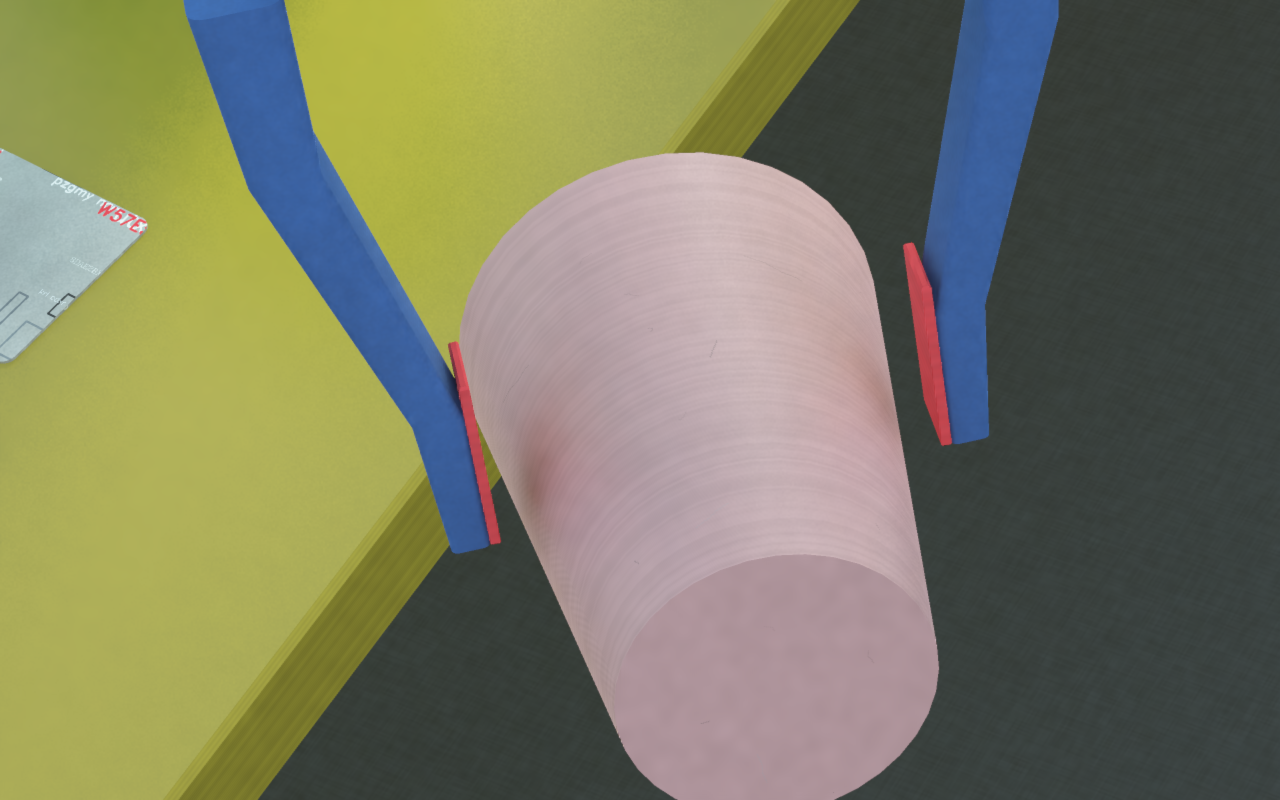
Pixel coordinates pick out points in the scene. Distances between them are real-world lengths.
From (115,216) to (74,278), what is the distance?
22 mm

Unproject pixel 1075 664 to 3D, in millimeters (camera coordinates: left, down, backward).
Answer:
(-175, 106, -1841)

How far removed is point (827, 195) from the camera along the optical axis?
2.037m

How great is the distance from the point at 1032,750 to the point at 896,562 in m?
1.130

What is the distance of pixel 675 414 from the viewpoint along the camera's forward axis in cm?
71.2

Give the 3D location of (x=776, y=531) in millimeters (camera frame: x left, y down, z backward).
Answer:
(-21, 20, -690)

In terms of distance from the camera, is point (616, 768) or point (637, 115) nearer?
point (637, 115)

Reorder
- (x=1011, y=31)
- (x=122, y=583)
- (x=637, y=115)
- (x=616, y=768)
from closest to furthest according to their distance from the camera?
(x=1011, y=31), (x=122, y=583), (x=637, y=115), (x=616, y=768)

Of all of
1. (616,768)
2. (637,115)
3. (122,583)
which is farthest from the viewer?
(616,768)

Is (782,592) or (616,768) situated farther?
(616,768)

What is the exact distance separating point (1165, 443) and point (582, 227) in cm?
118.1

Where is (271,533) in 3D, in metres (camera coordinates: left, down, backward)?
(0.085, 0.031, -1.058)

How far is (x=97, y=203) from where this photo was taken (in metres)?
1.139

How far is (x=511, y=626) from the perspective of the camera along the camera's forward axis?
1.903 m

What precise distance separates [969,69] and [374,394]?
1.317 feet

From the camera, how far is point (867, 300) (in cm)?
76.1

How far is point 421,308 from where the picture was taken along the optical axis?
109.8cm

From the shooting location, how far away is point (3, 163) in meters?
1.154

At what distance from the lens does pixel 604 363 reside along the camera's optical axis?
0.728m

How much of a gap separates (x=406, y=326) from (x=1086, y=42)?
4.590ft

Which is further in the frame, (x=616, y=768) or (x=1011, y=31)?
(x=616, y=768)

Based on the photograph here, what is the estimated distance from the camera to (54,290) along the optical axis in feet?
3.679

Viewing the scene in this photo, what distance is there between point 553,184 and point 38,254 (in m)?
0.129
